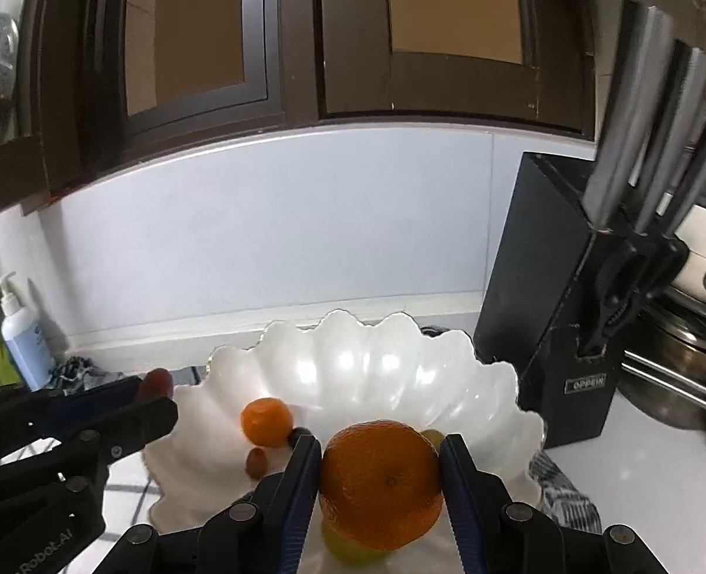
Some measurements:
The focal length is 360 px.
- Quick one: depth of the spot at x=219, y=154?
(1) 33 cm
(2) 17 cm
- (1) 33 cm
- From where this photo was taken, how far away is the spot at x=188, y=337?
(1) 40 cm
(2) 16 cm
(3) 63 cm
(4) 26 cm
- (1) 40 cm
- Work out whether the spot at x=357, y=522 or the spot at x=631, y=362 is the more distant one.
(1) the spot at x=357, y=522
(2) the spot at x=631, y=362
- (2) the spot at x=631, y=362
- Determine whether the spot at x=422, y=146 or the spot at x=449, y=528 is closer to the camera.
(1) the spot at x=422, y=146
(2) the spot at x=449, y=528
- (2) the spot at x=449, y=528
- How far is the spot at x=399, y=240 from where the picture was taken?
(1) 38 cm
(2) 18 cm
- (1) 38 cm
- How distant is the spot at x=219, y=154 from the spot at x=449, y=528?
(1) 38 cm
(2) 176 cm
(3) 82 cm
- (1) 38 cm
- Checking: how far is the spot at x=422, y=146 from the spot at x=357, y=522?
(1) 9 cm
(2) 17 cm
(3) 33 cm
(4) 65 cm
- (3) 33 cm
